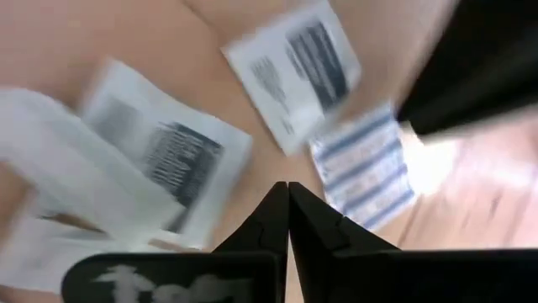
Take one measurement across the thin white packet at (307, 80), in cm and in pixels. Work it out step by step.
Real span ≈ 5.0 cm
Edges: (272, 22), (332, 120)
Span in pixels = √((332 − 272)² + (120 − 22)²) = 115 px
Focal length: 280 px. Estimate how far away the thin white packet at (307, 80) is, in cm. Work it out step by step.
Distance = focal length × real span / span in pixels = 280 × 5.0 / 115 = 12.2 cm
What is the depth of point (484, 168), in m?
0.196
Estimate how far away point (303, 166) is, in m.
0.123
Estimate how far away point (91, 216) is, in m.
0.086
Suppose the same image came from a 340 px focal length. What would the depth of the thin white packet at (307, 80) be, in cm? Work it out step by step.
Distance = focal length × real span / span in pixels = 340 × 5.0 / 115 = 14.8 cm
